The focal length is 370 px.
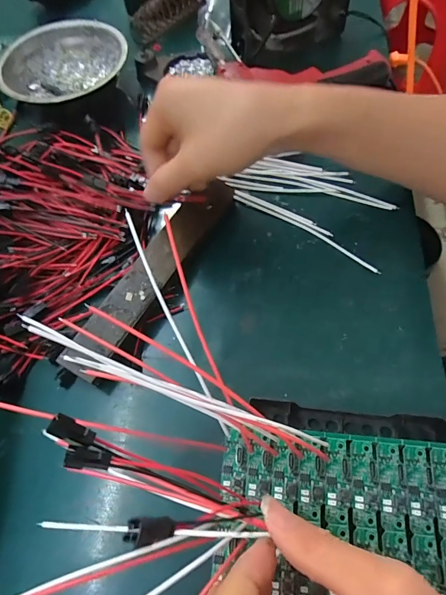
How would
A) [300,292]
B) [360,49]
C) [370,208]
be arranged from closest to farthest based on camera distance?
1. [300,292]
2. [370,208]
3. [360,49]

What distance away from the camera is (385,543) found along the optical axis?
0.589 feet

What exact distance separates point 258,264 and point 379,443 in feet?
0.502

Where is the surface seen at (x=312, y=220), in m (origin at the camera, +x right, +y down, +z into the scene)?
(0.073, -0.062, 0.306)

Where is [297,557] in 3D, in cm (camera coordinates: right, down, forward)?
(3.0, 10.4, 14.3)

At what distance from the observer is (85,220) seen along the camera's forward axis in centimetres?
30.0

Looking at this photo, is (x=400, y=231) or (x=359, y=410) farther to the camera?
(x=400, y=231)

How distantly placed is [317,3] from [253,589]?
490 mm

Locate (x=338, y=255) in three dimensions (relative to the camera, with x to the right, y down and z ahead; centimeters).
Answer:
(9.0, -3.3, 29.1)

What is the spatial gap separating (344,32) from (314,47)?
41 mm

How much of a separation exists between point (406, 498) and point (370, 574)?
7.0cm

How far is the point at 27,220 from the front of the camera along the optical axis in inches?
11.60

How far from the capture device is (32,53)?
0.412 metres

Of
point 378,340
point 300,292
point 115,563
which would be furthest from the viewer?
point 300,292

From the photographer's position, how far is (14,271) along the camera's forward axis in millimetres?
285

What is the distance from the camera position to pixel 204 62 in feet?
1.356

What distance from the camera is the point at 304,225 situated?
1.005 feet

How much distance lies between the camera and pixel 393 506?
0.614 ft

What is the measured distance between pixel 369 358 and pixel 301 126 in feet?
0.504

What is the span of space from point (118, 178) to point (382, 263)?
8.73 inches

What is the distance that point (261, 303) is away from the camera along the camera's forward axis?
27.8 centimetres

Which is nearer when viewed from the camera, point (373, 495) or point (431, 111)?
point (373, 495)

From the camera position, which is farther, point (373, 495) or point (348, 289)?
point (348, 289)
